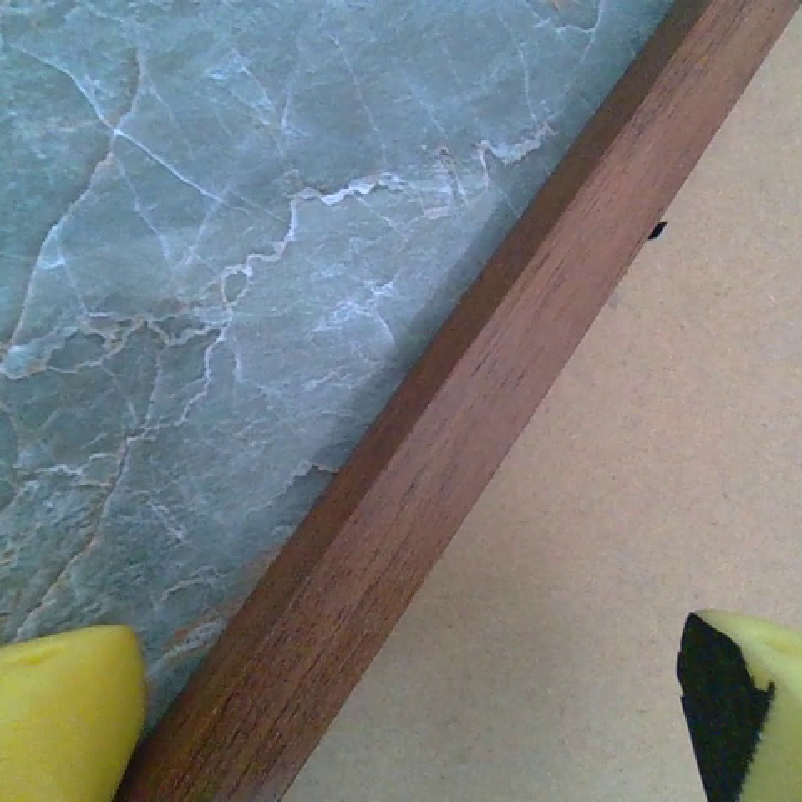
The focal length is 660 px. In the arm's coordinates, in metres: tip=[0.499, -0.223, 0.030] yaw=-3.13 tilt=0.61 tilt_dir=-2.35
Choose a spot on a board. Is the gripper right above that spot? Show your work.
Board: pixel (749, 383)
Spot straight below the gripper: (382, 619)
Offset right in the picture ≈ 0.084 m
Offset up in the picture ≈ 0.036 m
Picture right, in the arm's axes = (cos(yaw), sin(yaw)) = (cos(-3.13), sin(-3.13)) = (-1.000, -0.012)
Picture up, in the arm's axes = (-sin(yaw), cos(yaw)) = (0.012, -1.000)
Move = offset right × picture right + offset up × picture up = 0.084 × (-1.000, -0.012) + 0.036 × (0.012, -1.000) = (-0.084, -0.037) m
Target = tip + move = (0.499, -0.223) + (-0.084, -0.037) = (0.415, -0.260) m
Distance to move = √((-0.084)² + (-0.037)²) = 0.092 m
Lined up (within 0.02 m)? 0.092 ≥ 0.02, so no
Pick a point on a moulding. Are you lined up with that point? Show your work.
Moulding: pixel (448, 451)
Spot straight below the gripper: (382, 619)
Offset right in the picture ≈ 0.005 m
Offset up in the picture ≈ 0.028 m
Picture right, in the arm's axes = (cos(yaw), sin(yaw)) = (cos(-3.13), sin(-3.13)) = (-1.000, -0.012)
Picture up, in the arm's axes = (-sin(yaw), cos(yaw)) = (0.012, -1.000)
Move = offset right × picture right + offset up × picture up = 0.005 × (-1.000, -0.012) + 0.028 × (0.012, -1.000) = (-0.005, -0.028) m
Target = tip + move = (0.499, -0.223) + (-0.005, -0.028) = (0.494, -0.251) m
Distance to move = √((-0.005)² + (-0.028)²) = 0.028 m
Lined up (within 0.02 m)? 0.028 ≥ 0.02, so no
